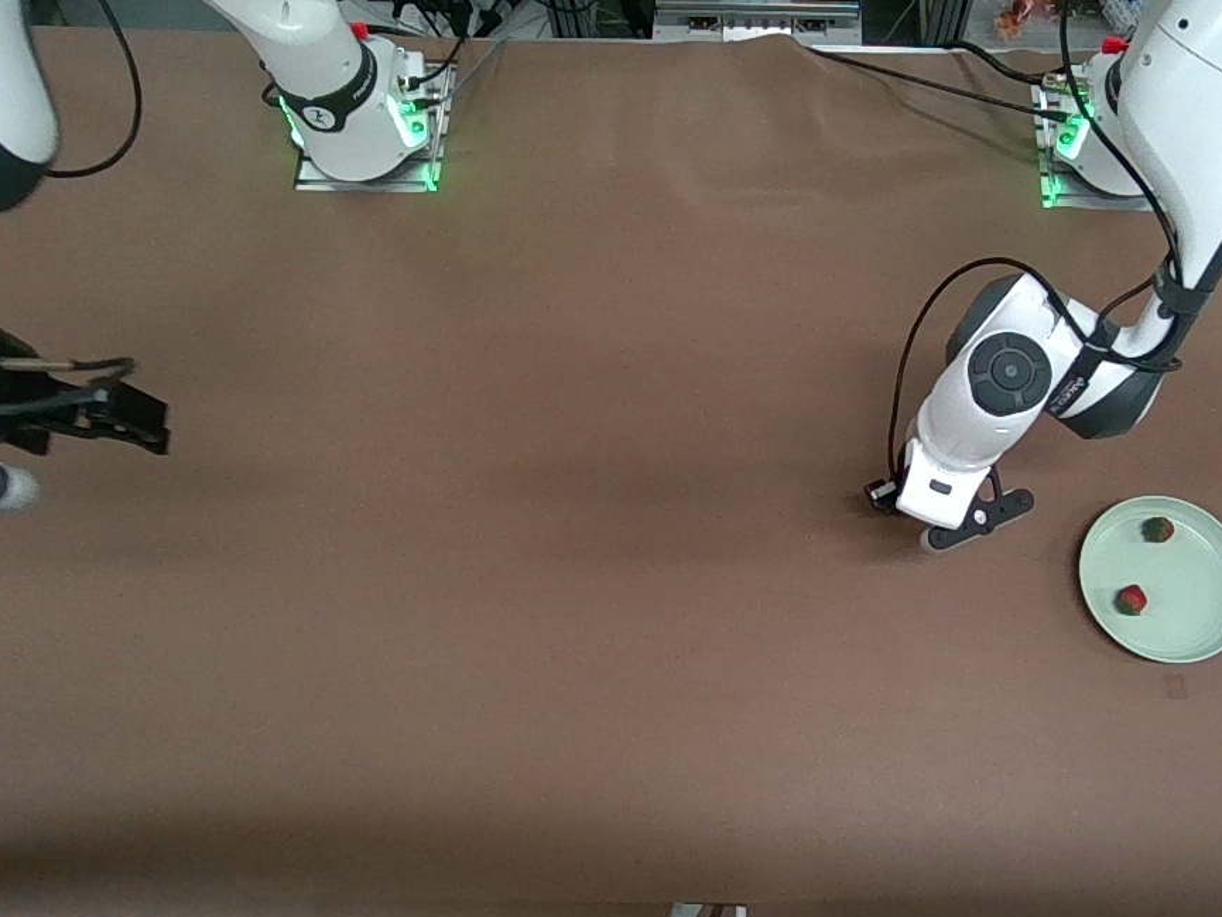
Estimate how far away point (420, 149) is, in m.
1.28
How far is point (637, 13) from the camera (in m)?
2.28
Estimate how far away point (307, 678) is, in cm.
104.5
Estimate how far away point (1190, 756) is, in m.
1.02
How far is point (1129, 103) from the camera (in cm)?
68.0
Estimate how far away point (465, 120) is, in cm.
129.1
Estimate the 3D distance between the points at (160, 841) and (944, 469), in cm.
91.0
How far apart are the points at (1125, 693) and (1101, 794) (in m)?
0.12
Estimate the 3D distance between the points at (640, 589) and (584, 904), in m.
0.34
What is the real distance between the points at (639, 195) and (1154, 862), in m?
1.02
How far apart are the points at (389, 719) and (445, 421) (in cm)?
36.5
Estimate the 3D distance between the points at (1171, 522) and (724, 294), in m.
0.62
